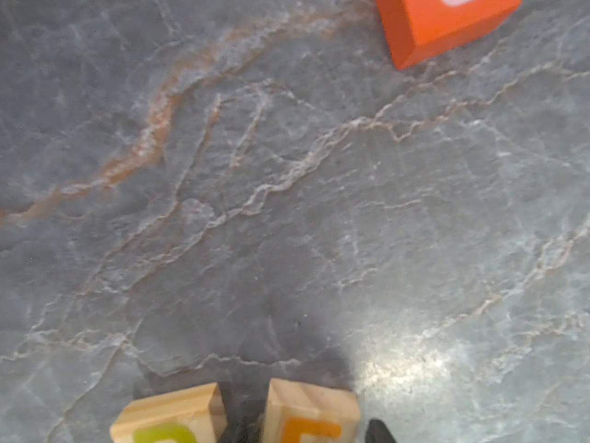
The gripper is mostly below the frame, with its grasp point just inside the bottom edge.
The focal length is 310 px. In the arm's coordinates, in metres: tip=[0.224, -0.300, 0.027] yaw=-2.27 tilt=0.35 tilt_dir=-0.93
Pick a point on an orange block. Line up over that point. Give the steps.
Orange block: at (430, 23)
Where the gripper would land: (295, 439)
Error right in the picture ≈ 0.034 m
Error up in the picture ≈ 0.109 m
Picture right, in the arm's axes = (cos(yaw), sin(yaw)) = (cos(-2.27), sin(-2.27)) = (-0.644, -0.765)
Picture up, in the arm's axes = (-sin(yaw), cos(yaw)) = (0.765, -0.644)
Move = error right × picture right + error up × picture up = 0.034 × (-0.644, -0.765) + 0.109 × (0.765, -0.644) = (0.061, -0.096) m
New position = tip + move = (0.224, -0.300) + (0.061, -0.096) = (0.285, -0.396) m
Length of the move = √(0.061² + (-0.096)²) = 0.114 m
Already lined up (within 0.02 m)? 0.114 ≥ 0.02, so no
